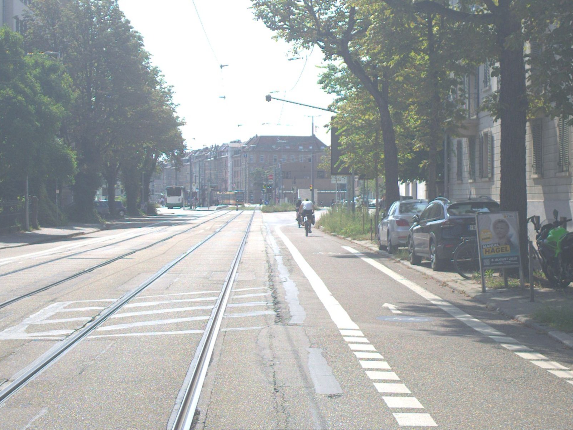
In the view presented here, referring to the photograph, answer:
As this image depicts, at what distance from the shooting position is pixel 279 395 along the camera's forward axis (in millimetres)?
9686

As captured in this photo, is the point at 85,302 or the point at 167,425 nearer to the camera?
the point at 167,425

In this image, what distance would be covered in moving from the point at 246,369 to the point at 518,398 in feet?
8.41

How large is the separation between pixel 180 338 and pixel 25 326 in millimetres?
2241

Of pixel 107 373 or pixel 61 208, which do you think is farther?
pixel 61 208

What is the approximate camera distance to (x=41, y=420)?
8619 millimetres

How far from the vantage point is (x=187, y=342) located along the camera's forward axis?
1299cm

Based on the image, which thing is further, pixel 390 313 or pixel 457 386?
pixel 390 313

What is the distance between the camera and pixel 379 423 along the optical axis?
8435mm

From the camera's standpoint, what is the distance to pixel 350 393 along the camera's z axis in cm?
971

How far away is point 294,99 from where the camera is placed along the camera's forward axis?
58.2 m

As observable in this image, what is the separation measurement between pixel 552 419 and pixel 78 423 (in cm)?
339

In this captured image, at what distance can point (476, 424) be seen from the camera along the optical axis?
8586mm

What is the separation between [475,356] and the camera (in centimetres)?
1277

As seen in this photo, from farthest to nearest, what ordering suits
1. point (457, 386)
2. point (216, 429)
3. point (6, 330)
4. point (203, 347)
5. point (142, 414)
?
1. point (6, 330)
2. point (203, 347)
3. point (457, 386)
4. point (142, 414)
5. point (216, 429)

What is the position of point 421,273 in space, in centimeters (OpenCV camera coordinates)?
(286, 122, 2594)

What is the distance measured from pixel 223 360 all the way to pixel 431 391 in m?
2.56

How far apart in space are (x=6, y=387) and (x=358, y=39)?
2816cm

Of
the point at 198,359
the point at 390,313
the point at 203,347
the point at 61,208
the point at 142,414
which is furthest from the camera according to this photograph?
the point at 61,208

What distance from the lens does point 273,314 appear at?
16.3 m

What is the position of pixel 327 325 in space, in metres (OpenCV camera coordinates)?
(0.51, 1.35, 15.09)

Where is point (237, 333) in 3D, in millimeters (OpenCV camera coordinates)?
(-558, 1343, 14013)

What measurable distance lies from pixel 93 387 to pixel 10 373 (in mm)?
1154
